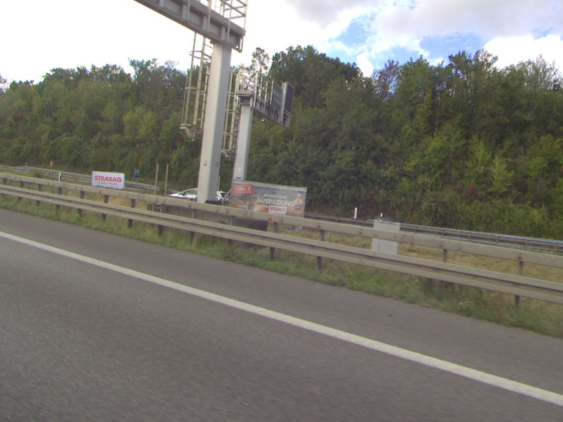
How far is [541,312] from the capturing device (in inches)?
305

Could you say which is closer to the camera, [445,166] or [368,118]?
[445,166]

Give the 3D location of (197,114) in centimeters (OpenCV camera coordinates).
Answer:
(-258, -290, 1413)

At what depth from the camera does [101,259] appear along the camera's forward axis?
8.71 metres

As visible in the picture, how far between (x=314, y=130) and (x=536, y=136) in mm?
32184

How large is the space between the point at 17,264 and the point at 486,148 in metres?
61.6

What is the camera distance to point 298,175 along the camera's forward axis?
2286 inches

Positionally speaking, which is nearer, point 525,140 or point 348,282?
point 348,282

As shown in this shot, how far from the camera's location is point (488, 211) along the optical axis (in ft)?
161

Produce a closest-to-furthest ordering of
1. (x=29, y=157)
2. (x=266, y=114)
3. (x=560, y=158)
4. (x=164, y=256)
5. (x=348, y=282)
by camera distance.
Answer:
(x=348, y=282) < (x=164, y=256) < (x=266, y=114) < (x=560, y=158) < (x=29, y=157)

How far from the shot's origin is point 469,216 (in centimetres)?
4937

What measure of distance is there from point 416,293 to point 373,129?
5310 cm

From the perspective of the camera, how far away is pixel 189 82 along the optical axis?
1412 centimetres

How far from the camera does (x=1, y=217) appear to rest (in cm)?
1369

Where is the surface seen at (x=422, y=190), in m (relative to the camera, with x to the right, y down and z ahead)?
(17.30, -2.49, 53.30)

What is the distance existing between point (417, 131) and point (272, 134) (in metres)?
22.3

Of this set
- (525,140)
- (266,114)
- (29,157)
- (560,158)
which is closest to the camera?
(266,114)

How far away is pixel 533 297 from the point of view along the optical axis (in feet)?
22.4

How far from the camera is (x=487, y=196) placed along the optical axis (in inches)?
2058

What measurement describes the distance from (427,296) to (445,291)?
34cm

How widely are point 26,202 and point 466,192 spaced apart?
155 feet

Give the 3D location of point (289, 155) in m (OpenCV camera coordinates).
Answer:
(1.17, -7.33, 61.00)

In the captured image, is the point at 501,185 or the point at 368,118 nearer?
the point at 501,185
